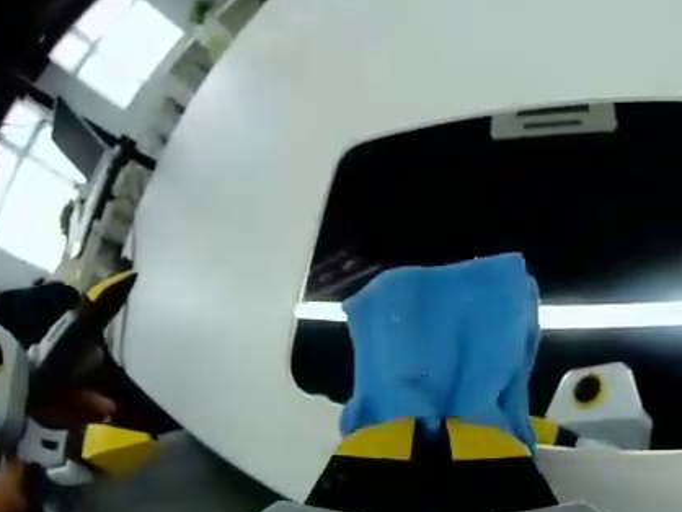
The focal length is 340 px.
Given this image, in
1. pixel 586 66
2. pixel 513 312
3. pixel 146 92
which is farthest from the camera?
pixel 146 92

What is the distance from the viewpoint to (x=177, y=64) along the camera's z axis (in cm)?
362.0

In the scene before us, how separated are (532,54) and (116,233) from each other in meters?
3.867

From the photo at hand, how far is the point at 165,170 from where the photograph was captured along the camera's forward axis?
2.036ft

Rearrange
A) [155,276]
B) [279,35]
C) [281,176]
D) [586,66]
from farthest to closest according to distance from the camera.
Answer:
[279,35] > [155,276] > [281,176] > [586,66]

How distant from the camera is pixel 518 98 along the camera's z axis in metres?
0.163

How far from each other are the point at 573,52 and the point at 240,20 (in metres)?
4.095

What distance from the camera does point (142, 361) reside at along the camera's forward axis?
0.372 m

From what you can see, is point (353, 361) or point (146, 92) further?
point (146, 92)

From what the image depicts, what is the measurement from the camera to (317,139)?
27.2cm

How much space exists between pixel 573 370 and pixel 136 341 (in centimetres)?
49.1

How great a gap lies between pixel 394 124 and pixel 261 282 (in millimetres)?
144

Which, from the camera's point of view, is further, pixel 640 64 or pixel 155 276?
pixel 155 276

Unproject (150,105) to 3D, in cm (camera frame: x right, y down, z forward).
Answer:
(-266.3, -198.3, 381.3)

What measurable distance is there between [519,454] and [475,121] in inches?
6.52

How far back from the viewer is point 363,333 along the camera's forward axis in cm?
12.4

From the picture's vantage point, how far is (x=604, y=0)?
0.144 meters

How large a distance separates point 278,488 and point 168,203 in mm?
460

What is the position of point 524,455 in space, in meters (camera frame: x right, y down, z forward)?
(0.047, 0.055, 0.072)

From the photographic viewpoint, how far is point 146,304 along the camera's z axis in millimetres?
418

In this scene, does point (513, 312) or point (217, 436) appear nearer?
point (513, 312)

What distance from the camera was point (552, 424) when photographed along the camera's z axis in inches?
3.82

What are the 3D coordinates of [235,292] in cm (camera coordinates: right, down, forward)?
(-8.5, 2.8, 26.5)
